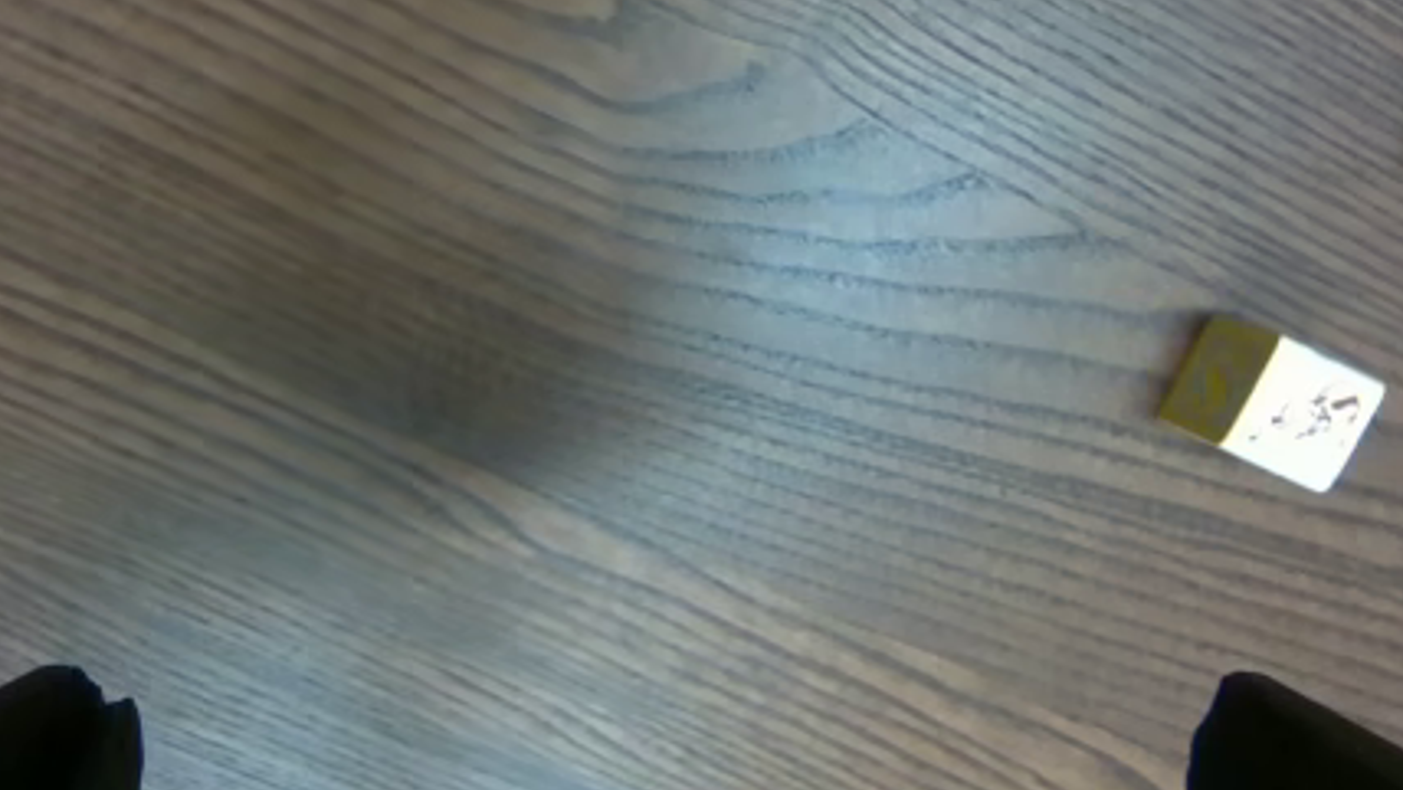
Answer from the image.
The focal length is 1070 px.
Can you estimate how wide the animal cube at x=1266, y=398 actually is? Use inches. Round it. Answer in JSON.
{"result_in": 1}
